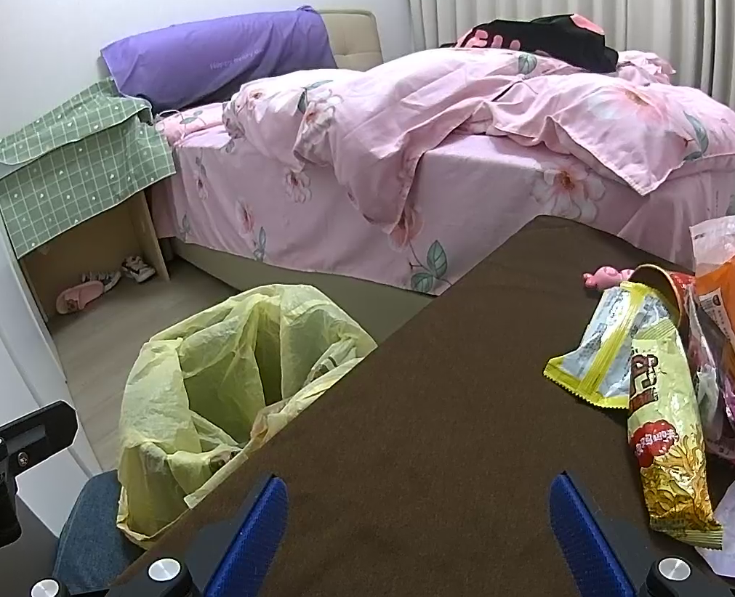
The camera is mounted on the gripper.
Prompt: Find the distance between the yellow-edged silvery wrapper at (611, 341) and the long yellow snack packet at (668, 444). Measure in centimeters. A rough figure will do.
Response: 10 cm

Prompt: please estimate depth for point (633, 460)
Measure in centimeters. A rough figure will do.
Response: 23 cm

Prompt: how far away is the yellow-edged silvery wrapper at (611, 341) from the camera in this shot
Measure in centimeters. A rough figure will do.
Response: 28 cm

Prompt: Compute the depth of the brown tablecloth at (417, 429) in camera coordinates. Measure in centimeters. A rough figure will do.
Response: 26 cm

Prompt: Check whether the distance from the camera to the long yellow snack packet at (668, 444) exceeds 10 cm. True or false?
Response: True

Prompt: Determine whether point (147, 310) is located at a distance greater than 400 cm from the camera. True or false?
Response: False

